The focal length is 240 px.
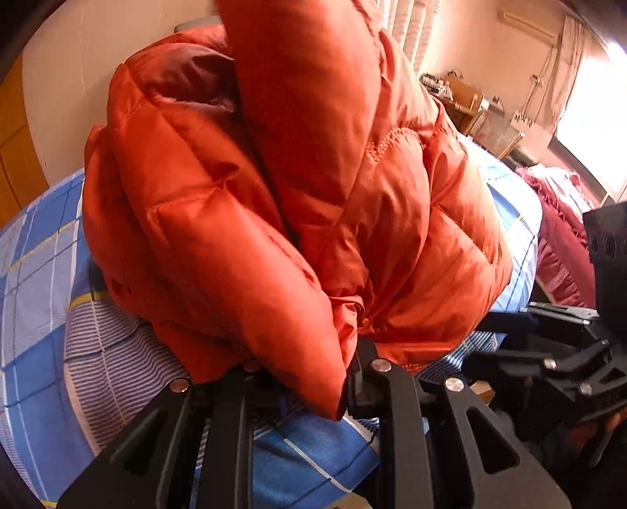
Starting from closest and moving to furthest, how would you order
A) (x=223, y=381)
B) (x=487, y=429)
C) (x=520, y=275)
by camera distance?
1. (x=487, y=429)
2. (x=223, y=381)
3. (x=520, y=275)

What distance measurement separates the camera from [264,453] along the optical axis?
117 millimetres

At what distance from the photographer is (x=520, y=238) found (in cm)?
34.3

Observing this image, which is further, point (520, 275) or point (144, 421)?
point (520, 275)

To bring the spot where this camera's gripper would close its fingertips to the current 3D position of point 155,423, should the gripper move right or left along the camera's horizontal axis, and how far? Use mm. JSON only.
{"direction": "left", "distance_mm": 48}

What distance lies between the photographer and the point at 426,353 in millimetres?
111

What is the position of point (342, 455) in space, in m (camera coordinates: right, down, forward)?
(0.020, 0.128, 0.123)

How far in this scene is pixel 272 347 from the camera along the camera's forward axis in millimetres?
65

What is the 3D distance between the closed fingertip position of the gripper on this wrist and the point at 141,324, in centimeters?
13.8

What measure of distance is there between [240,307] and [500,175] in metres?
0.848

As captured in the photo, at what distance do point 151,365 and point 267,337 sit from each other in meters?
0.135

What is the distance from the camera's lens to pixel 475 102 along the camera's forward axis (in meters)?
1.509

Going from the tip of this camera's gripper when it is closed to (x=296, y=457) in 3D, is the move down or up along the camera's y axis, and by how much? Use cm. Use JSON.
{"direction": "down", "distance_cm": 9.0}

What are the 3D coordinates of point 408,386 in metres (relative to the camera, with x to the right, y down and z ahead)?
(0.031, 0.040, 0.068)

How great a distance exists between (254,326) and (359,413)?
45mm

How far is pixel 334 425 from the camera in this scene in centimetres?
13.6

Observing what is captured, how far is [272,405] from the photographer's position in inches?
2.61

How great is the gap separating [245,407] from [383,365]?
0.049 metres

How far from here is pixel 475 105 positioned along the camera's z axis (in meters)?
1.529

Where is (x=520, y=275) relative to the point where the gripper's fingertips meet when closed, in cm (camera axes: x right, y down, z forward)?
(31.5, -1.7, 13.7)

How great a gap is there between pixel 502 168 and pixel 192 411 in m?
1.030

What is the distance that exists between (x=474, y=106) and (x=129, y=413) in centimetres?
269.2

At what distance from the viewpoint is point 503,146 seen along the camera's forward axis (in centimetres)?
115.1

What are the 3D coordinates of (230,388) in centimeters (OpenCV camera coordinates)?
(-2.7, 4.1, 6.8)

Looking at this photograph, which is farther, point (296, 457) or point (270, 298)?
point (296, 457)

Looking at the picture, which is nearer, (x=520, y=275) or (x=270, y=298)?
(x=270, y=298)

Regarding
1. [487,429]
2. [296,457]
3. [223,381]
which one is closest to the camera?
[487,429]
